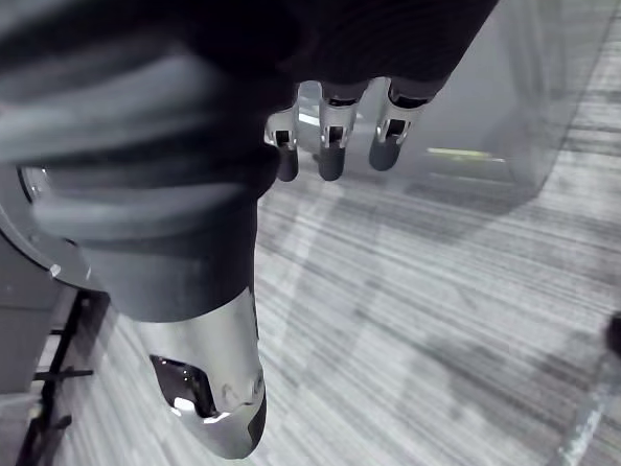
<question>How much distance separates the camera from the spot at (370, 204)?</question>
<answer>Roughly 81.0 cm from the viewpoint.</answer>
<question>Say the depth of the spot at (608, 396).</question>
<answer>I'd say 45.5 cm.</answer>
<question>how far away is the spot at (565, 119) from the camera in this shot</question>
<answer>I'd estimate 53.0 cm.</answer>
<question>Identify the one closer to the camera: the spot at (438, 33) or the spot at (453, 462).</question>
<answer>The spot at (438, 33) sits closer.</answer>
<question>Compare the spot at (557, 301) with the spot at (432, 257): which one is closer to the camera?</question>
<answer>Going with the spot at (557, 301).</answer>
